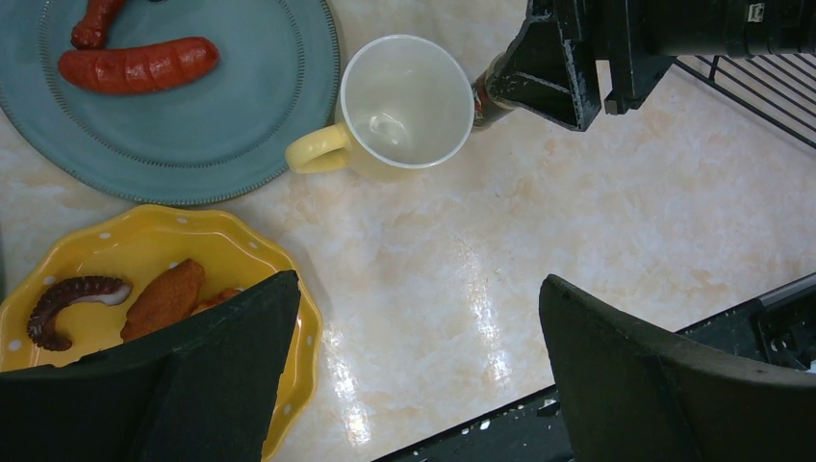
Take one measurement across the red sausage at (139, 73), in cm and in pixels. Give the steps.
Physical size ≈ 2.8 cm
Opposite edges: (137, 48), (142, 93)
Size in the image = √((142 − 137)² + (93 − 48)²) = 45 px
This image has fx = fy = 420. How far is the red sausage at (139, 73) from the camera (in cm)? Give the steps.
Distance = focal length × physical size ÷ size in the image = 420 × 2.8 ÷ 45 = 26.1 cm
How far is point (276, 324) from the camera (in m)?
0.129
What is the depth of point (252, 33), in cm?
31.1
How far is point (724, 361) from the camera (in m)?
0.073
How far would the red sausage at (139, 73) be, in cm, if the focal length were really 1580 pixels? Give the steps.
Distance = focal length × physical size ÷ size in the image = 1580 × 2.8 ÷ 45 = 98.3 cm
